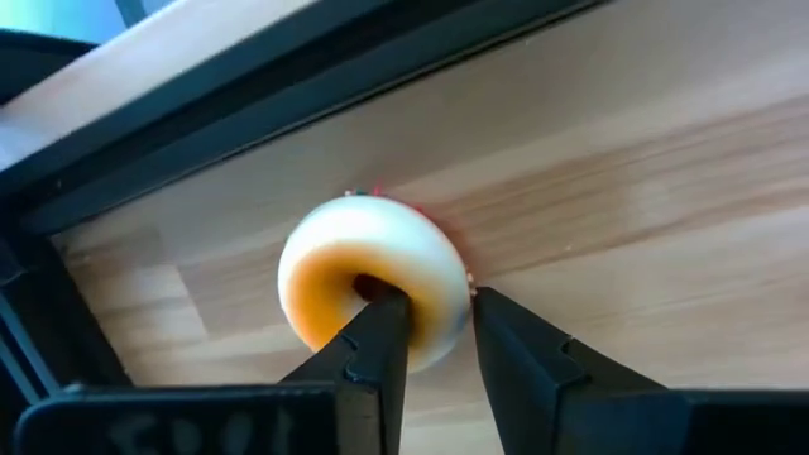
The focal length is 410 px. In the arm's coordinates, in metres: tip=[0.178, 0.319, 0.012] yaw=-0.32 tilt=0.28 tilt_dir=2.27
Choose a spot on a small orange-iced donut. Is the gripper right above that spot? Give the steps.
Small orange-iced donut: pixel (402, 254)
Where the gripper would land: (445, 301)
Offset right in the picture ≈ -0.011 m
Offset up in the picture ≈ 0.013 m
Picture right, in the arm's axes = (cos(yaw), sin(yaw)) = (cos(-0.32), sin(-0.32)) = (0.949, -0.315)
Picture up, in the arm's axes = (-sin(yaw), cos(yaw)) = (0.315, 0.949)
Move = offset right × picture right + offset up × picture up = -0.011 × (0.949, -0.315) + 0.013 × (0.315, 0.949) = (-0.006, 0.016) m
Target = tip + move = (0.178, 0.319) + (-0.006, 0.016) = (0.172, 0.335) m
Distance to move = √((-0.006)² + 0.016²) = 0.017 m
Lined up (within 0.02 m)? 0.017 < 0.02, so yes
